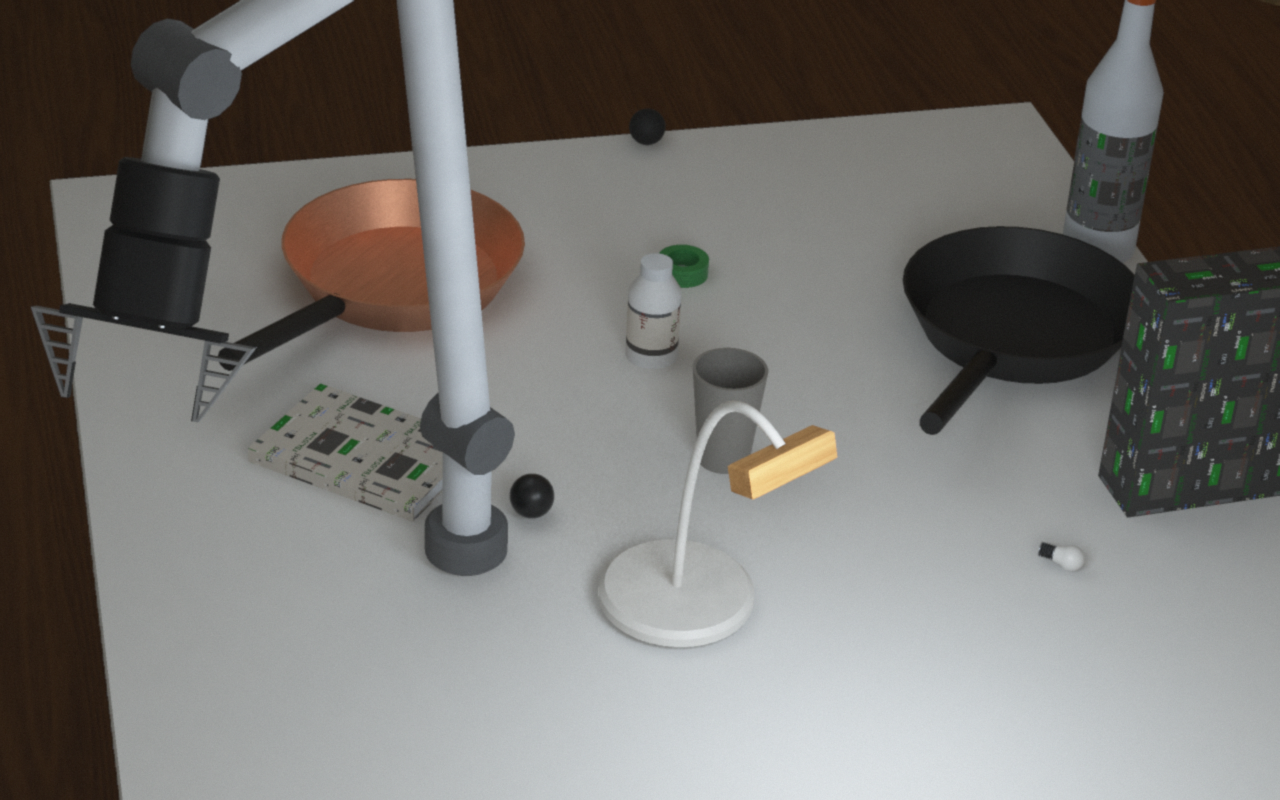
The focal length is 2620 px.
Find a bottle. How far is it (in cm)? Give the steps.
Position in the image: (653, 314)
Opposite edges: (650, 368), (657, 254)
Apparent span = sqrt((657 - 650)^2 + (368 - 254)^2) = 114 px
Physical span ≈ 11.2 cm
Distance = focal length * physical span / apparent span = 2620 * 11.2 / 114 = 257.4 cm
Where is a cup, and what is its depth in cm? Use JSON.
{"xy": [723, 385], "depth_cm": 237.9}
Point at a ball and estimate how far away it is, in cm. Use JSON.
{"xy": [647, 126], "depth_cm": 283.0}
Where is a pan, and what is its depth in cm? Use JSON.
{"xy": [376, 261], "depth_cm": 263.2}
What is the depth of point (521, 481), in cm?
228.9
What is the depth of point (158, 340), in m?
2.507
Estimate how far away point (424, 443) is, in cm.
236.5
